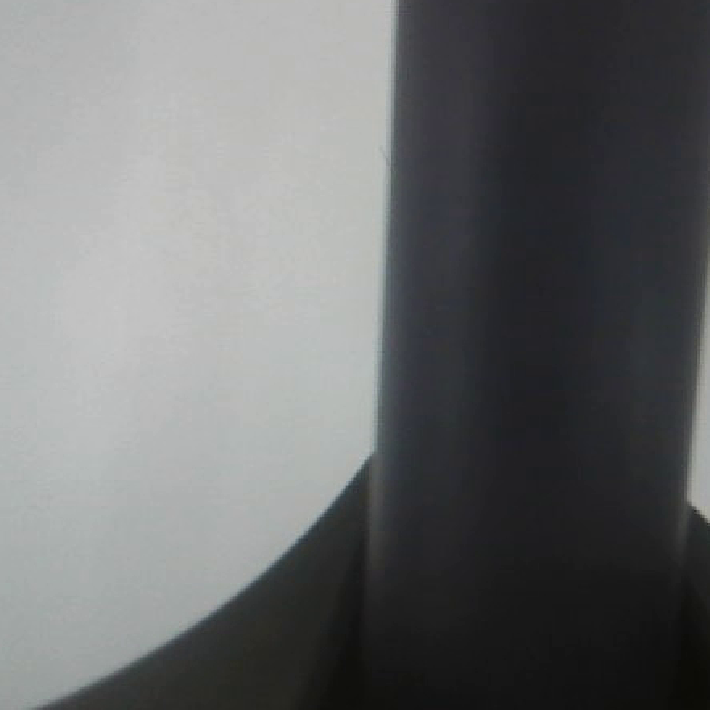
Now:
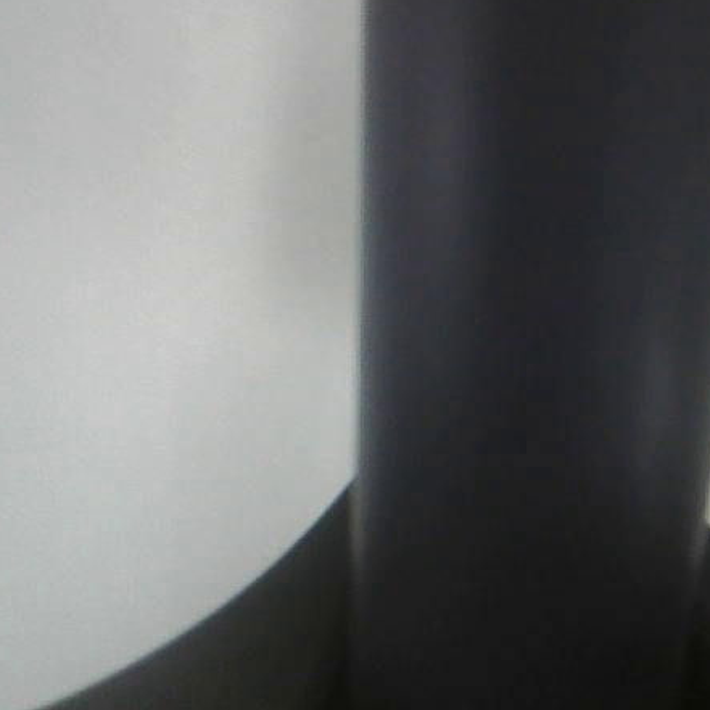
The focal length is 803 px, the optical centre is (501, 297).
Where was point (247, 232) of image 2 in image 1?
[26, 233]
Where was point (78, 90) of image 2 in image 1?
out of view
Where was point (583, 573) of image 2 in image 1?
moved
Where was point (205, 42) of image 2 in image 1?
[2, 105]
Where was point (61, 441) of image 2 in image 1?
out of view
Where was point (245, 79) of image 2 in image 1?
[28, 128]
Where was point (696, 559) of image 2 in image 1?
on the gripper
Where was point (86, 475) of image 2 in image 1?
out of view
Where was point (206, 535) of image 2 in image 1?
out of view
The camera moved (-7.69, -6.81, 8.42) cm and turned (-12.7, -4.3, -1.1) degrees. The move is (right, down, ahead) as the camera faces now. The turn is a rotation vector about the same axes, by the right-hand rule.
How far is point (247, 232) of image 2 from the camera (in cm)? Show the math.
Match in image 1: (26, 233)
Lens distortion: small
With the camera's turn undone = (26, 233) rotated by (12.7, 4.3, 1.1) degrees = (89, 45)
Disparity in y = 45 - 232 = -187 px
Pixels from centre = 45 - 297 = -252 px
Depth = (focal length * move down - pixels from centre * move ahead) / disparity = (803 * (-6.81) - (-252) * 8.42) / (-187) = (-5468.43 - (-2121.84)) / (-187) = -3346.59 / (-187) = 17.9 cm
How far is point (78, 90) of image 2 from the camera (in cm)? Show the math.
Match in image 1: out of view, so can't triangulate
Estimated depth: about 16.4 cm
